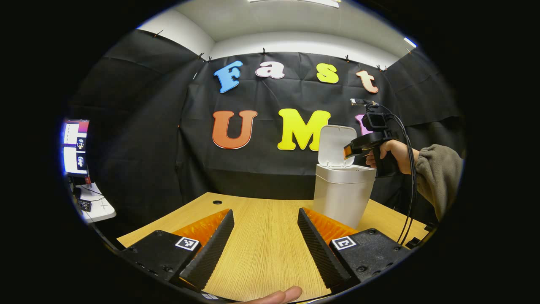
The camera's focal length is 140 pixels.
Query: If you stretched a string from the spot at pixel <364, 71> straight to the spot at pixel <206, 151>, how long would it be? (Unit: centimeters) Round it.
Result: 149 cm
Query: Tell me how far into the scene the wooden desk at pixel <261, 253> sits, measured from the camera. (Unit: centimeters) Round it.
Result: 28 cm
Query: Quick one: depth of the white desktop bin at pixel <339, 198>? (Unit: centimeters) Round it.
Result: 34 cm
